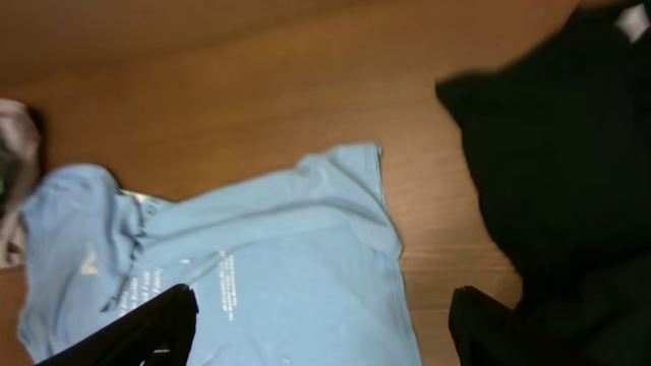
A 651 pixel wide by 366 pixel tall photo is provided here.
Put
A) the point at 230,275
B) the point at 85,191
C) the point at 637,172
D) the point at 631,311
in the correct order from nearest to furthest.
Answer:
1. the point at 631,311
2. the point at 637,172
3. the point at 230,275
4. the point at 85,191

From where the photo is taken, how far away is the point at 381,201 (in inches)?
18.06

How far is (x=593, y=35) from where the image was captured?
1.306 feet

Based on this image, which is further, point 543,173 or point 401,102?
point 401,102

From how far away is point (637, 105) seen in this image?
372 millimetres

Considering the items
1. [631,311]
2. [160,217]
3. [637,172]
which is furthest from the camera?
[160,217]

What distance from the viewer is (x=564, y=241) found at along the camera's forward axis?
14.94 inches

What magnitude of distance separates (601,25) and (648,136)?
14.5 cm

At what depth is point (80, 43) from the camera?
1.786ft

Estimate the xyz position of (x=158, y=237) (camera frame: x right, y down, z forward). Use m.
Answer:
(-0.268, 0.091, 0.535)

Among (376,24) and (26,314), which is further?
(26,314)

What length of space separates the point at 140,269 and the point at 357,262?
0.358 metres

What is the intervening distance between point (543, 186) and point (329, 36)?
1.205ft

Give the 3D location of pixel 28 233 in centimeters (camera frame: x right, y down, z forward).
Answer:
(-52.2, 9.2, 58.1)

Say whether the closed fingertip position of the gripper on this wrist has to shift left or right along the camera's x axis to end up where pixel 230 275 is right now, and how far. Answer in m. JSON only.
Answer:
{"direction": "left", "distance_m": 0.139}

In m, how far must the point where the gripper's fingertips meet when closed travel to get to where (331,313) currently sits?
0.388

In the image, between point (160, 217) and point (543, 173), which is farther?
point (160, 217)

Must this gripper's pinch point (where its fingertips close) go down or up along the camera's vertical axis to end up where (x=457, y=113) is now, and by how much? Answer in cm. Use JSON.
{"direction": "up", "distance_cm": 12.5}

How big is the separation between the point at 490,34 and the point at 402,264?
34.2 cm

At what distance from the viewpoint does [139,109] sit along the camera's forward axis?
23.12 inches

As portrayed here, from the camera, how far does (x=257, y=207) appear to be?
0.504 meters

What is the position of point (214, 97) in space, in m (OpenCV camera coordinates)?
(-0.182, -0.142, 0.552)

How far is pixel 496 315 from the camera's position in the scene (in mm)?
72

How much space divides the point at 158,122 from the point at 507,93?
0.545 meters

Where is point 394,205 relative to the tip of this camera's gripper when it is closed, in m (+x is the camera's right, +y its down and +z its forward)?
(0.099, -0.001, 0.360)

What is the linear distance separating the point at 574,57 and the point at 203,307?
23.89 inches

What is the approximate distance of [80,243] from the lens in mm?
576
